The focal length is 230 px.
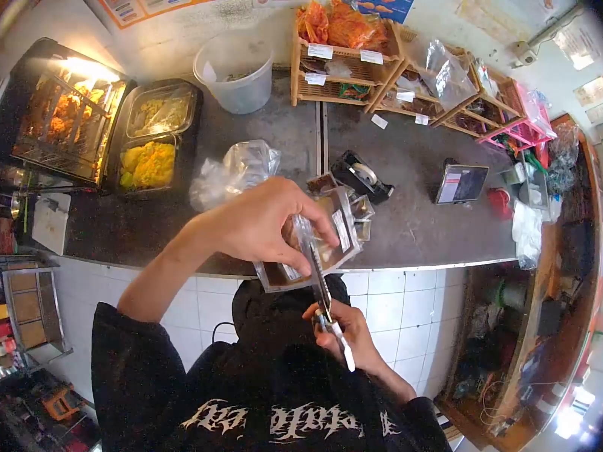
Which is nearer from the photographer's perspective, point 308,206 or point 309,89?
point 308,206

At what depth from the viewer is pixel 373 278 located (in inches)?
61.29

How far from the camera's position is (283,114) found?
2.447 ft

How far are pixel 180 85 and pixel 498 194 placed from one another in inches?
54.79

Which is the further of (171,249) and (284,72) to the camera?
(284,72)

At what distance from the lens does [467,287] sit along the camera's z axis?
4.778 feet

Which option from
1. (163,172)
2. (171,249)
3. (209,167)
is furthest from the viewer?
(163,172)

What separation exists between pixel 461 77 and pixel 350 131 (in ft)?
1.470

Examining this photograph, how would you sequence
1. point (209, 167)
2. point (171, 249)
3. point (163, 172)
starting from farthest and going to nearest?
point (163, 172) → point (209, 167) → point (171, 249)

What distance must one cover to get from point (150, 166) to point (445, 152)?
1.122 metres

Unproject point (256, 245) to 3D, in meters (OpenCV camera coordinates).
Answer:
(-0.040, 0.017, 0.203)

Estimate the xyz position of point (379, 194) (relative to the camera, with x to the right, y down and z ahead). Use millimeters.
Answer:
(245, -98, 703)

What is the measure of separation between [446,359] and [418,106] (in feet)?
6.532

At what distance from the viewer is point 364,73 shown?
591 millimetres

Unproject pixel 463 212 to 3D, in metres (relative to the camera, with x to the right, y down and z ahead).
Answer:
(0.646, -0.052, 0.765)

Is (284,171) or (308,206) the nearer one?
(308,206)

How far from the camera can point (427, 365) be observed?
1.544 metres

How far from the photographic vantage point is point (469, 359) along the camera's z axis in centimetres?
141.0

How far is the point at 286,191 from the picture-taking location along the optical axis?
205 millimetres

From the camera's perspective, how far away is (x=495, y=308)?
1.320 meters

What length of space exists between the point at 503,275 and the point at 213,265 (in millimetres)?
2042

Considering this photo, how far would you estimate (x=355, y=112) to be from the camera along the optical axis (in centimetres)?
78.5

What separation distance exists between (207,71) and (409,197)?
827mm
